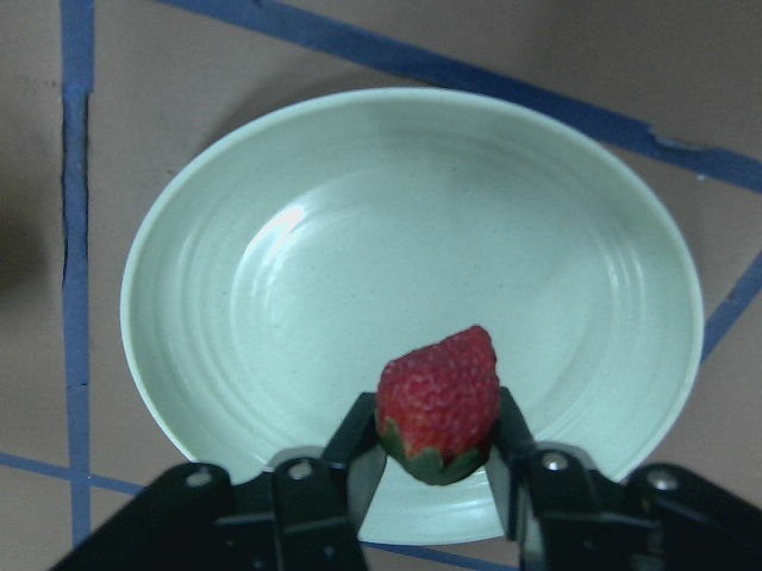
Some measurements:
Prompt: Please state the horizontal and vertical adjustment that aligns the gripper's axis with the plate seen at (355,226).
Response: 2.4 centimeters to the left, then 5.1 centimeters up

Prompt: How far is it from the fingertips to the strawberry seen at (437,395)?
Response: approximately 3.3 centimeters

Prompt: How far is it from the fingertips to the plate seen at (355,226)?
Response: approximately 6.8 centimeters

